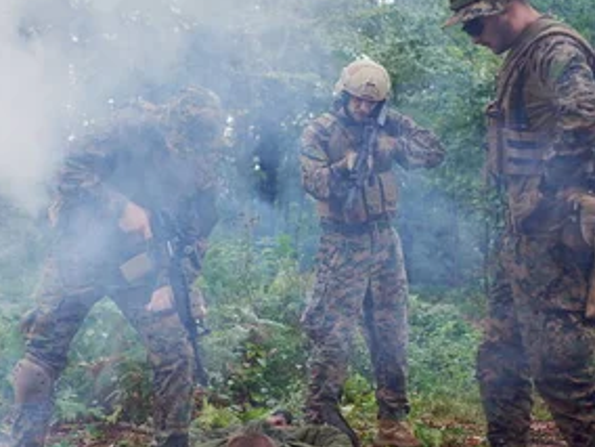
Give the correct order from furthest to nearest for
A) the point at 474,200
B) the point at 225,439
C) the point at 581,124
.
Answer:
the point at 474,200
the point at 225,439
the point at 581,124

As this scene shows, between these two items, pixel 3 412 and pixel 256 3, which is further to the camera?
pixel 256 3

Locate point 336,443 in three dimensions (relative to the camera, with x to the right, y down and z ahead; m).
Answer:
(0.20, 1.17, 4.77)

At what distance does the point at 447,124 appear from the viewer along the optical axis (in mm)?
16049

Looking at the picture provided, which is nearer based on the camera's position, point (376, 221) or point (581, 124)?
point (581, 124)

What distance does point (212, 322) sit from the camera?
8.01 m

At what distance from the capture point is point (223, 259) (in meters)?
10.2

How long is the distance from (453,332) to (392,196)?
19.5ft

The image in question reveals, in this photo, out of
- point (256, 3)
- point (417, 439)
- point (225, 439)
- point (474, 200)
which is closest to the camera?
point (225, 439)

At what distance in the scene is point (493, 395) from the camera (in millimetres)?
4303

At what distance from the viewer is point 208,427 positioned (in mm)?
6332

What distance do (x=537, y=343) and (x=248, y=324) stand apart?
4.50 metres

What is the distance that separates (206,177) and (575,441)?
245 cm

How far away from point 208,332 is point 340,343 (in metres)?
1.98

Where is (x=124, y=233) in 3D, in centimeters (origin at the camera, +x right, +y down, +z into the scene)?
(-92, 6, 467)

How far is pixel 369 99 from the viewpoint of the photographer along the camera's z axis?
6.11m

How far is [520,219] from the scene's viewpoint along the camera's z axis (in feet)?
13.5

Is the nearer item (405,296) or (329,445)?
(329,445)

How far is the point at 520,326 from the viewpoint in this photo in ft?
13.5

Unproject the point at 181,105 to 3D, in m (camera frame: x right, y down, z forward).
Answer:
(-0.67, -0.68, 5.07)

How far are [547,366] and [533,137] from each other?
1020 mm

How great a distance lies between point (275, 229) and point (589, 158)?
16.2 meters

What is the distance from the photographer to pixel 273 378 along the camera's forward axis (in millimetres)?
7638
